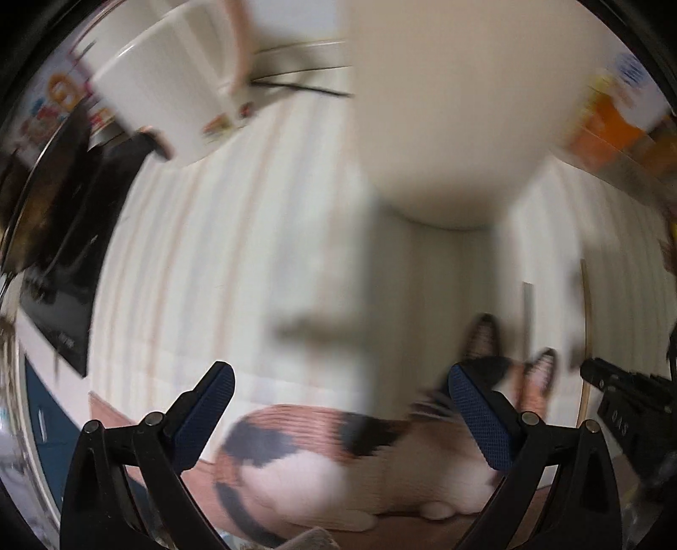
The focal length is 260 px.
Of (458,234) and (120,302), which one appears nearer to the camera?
(458,234)

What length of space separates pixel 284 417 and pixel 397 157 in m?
0.193

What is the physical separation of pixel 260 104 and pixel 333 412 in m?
0.343

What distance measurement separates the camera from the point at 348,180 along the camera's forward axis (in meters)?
0.209

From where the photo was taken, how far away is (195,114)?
0.193m

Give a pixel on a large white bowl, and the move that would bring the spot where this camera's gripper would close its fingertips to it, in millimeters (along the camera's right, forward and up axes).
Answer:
(444, 126), offset (49, -32, 111)

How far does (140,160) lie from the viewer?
0.268m

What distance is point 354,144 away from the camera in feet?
0.716

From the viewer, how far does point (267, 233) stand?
207mm

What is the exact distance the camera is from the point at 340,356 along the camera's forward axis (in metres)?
0.177

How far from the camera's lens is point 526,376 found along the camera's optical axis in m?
0.155

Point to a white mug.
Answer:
[169,84]

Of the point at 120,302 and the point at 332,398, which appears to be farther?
the point at 120,302

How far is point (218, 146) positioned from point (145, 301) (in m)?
0.190

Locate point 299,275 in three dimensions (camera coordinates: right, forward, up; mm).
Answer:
(-32, 195, 9)

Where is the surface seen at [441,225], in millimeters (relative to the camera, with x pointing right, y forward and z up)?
(77, 188, 49)

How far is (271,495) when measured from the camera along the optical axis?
155 mm

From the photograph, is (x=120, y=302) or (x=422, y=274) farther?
(x=120, y=302)

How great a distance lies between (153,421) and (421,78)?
16.2 centimetres

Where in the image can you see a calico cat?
(338, 457)
